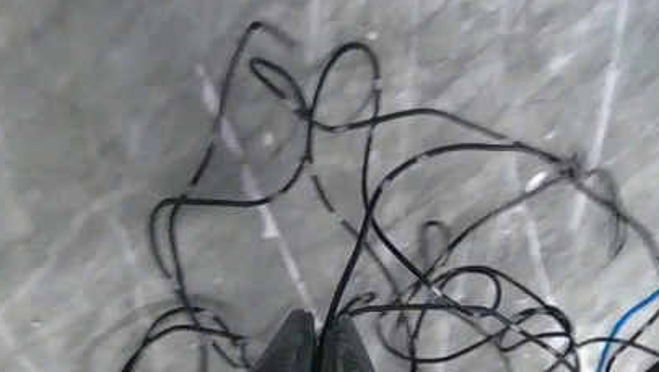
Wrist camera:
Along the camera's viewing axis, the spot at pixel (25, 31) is 14.1 centimetres out.
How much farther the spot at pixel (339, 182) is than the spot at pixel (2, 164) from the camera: 4.2 centimetres.
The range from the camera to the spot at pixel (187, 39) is 15.6 centimetres.
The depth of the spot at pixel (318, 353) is 11.7 centimetres.
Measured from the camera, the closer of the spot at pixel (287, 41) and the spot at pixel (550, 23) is the spot at pixel (287, 41).
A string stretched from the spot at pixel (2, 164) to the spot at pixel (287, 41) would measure 6.8 centimetres.
